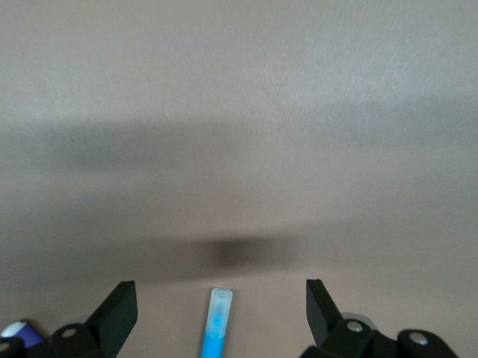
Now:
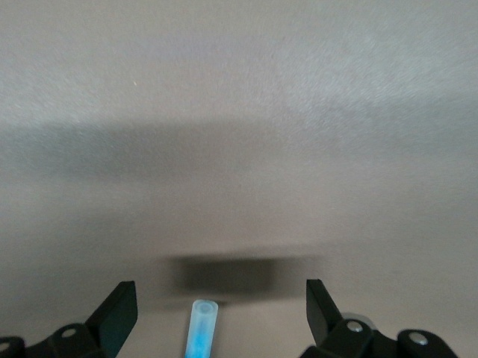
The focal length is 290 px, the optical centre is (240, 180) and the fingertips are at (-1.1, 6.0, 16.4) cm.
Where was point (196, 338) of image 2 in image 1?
[215, 318]
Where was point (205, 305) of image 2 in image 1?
[221, 292]
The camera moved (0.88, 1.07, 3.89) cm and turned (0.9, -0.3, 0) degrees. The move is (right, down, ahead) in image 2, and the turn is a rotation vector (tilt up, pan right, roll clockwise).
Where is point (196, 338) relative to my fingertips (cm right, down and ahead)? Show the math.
Same point in image 1: (215, 318)
Lens distortion: small
With the camera's turn undone = (215, 318) rotated by (-0.9, 0.3, 0) degrees = (216, 324)
Parallax in x = 216 - 196 = 20 px
Pixels from centre = 216 - 240 = -24 px
Depth = (focal length * move right - pixels from centre * move ahead) / parallax = (290 * 0.88 - (-24) * 3.89) / 20 = (255.2 - (-93.36)) / 20 = 348.56 / 20 = 17.4 cm
Right of the camera = (x - centre x) * depth / focal length = (196 - 240) * 17.4 / 290 = -2.6 cm
Down from the camera = (y - centre y) * depth / focal length = (338 - 180) * 17.4 / 290 = 9.5 cm
From the fingertips = (right, down, depth) - fingertips = (-2.6, 9.5, 17.4) - (-1.1, 6.0, 16.4) = (-1.5, 3.5, 1.0) cm
Between the fingers? no
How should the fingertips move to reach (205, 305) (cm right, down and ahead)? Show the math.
Same point in image 1: (221, 292)
Lens distortion: small, but there's too little parallax to triangulate reliably
Estimated depth ~ 17.4 cm
Right of the camera = (x - centre x) * depth / focal length = (205 - 240) * 17.4 / 290 = -2.1 cm
Down from the camera = (y - centre y) * depth / focal length = (305 - 180) * 17.4 / 290 = 7.5 cm
From the fingertips = (right, down, depth) - fingertips = (-2.1, 7.5, 17.4) - (-1.1, 6.0, 16.4) = (-1.0, 1.5, 1.0) cm
Between the fingers? maybe
